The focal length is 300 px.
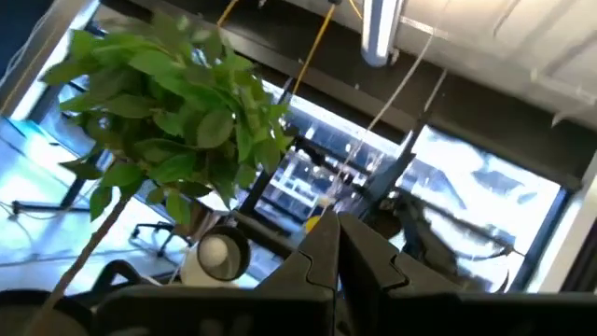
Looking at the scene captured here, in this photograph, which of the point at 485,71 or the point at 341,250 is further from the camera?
the point at 485,71

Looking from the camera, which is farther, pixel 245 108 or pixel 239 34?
pixel 239 34

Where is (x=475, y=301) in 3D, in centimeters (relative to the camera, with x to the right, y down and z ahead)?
(2.0, 1.5, 3.4)

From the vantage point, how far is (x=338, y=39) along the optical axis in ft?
11.266

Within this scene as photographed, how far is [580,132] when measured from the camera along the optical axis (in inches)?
121.93

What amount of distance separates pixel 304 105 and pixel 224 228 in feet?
9.843

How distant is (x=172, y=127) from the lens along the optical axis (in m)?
0.245

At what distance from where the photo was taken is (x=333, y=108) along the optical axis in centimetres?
344.3

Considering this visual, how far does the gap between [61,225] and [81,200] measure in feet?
1.767

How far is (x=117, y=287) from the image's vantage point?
21.85 inches

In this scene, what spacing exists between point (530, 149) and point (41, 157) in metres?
5.207

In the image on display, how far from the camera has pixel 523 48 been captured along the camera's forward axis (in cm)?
256.9

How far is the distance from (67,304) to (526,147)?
12.684ft

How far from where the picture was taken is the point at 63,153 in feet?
11.749

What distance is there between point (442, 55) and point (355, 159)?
1382mm

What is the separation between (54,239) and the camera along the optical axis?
2.234 meters

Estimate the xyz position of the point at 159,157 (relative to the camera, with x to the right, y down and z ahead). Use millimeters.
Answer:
(-119, -12, 251)

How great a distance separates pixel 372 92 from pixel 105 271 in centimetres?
321.0

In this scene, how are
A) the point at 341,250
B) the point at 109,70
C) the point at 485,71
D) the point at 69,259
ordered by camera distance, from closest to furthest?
the point at 341,250 → the point at 109,70 → the point at 69,259 → the point at 485,71

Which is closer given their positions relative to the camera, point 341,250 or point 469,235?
point 341,250

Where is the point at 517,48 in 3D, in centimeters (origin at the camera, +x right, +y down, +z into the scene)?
(188.0, -107.2, 259.9)

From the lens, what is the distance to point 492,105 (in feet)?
10.498

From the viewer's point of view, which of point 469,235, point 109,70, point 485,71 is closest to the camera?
point 109,70
